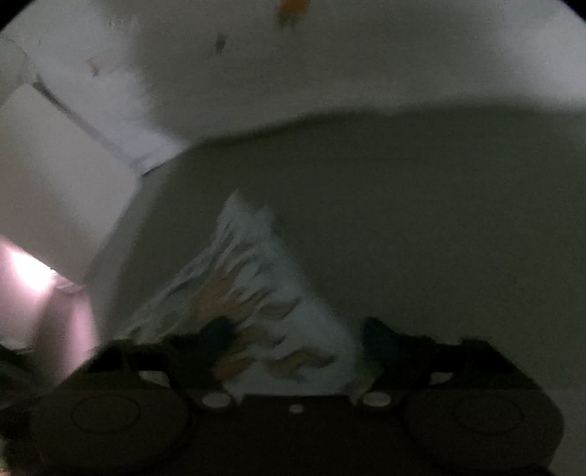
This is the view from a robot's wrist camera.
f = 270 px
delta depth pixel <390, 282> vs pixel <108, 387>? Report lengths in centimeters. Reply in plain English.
The gap is 13.0 centimetres.
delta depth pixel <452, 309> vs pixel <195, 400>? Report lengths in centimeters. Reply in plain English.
The gap is 9.6 centimetres.
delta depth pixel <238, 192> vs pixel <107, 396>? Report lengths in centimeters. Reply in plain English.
The gap is 28.3 centimetres.
